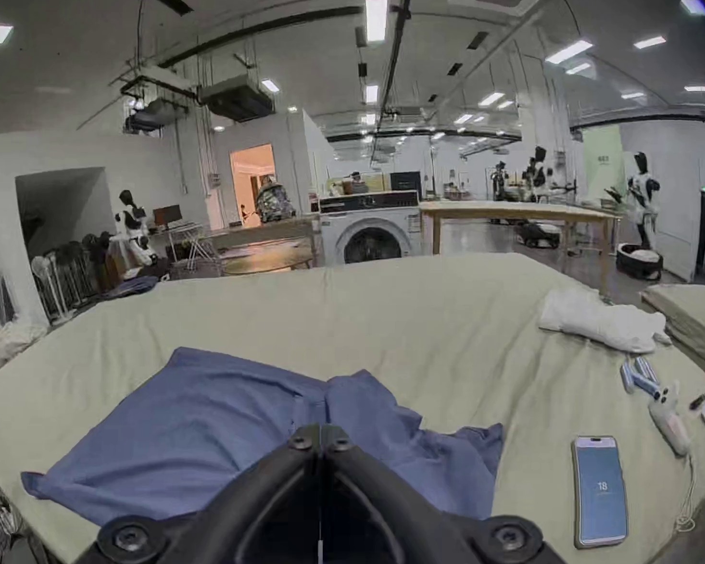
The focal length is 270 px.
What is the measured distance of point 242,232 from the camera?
1.704 metres

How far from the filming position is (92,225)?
3.686m

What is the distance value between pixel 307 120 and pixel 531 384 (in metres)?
7.259

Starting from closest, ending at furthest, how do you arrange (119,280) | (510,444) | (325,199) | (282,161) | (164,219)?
1. (510,444)
2. (325,199)
3. (119,280)
4. (164,219)
5. (282,161)

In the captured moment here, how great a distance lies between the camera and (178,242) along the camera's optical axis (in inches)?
195.92

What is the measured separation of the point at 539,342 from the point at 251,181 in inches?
282.50

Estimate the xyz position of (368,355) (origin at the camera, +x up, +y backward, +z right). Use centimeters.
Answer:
(-13.4, -49.4, 3.0)

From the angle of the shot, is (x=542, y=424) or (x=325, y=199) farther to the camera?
(x=325, y=199)

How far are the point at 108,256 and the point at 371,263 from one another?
4.999 m

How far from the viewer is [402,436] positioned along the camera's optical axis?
292mm

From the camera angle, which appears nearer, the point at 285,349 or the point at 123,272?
the point at 285,349

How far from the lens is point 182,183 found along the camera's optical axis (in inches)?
213.25

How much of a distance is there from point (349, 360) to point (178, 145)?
706.2 centimetres

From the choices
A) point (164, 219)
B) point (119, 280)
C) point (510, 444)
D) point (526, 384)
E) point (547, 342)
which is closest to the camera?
point (510, 444)

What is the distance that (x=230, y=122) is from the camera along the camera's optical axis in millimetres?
5696

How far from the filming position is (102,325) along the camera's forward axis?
0.683 meters

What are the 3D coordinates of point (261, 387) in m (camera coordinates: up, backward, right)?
(-0.173, -0.409, -0.147)

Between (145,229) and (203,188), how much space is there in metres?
2.566

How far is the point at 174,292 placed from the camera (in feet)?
3.234

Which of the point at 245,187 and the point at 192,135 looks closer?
the point at 192,135

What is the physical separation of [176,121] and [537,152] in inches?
285.24

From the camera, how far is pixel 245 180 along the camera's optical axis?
20.926 feet

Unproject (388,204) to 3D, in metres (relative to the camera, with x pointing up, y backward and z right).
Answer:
(0.452, -1.552, 0.213)
